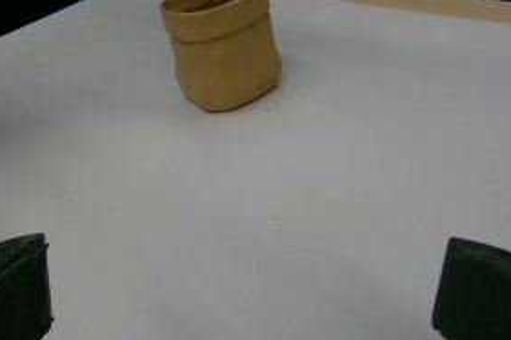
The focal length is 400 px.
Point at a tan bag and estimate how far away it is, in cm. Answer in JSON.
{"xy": [219, 28], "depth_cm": 26.5}
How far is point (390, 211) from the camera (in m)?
0.21
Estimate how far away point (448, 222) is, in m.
0.20
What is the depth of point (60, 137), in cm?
33.9
